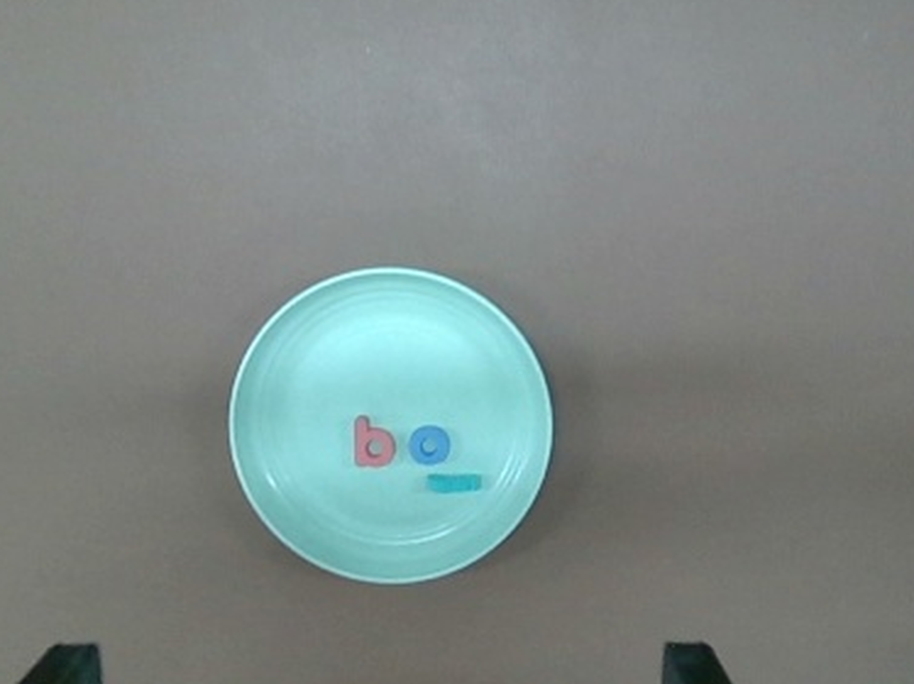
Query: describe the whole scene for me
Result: A round mint-green plate sits on a plain grey-brown surface. On it are a red letter b, a blue o-shaped piece and a small teal bar. Two dark gripper tips show at the bottom edge of the view.
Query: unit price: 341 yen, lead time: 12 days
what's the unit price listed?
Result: The unit price listed is 341 yen.
Query: How distant is the green plate seen at (289, 345) from the gripper fingertips? Report lengths in cm. Digits only.
Result: 44
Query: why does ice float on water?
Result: Ice is less dense than liquid water because its molecules spread out into an open crystal structure as it freezes.
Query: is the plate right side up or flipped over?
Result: Right side up
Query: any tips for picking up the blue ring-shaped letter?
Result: Pinch it gently by its outer edges, keeping the fingers clear of the neighbouring red letter.
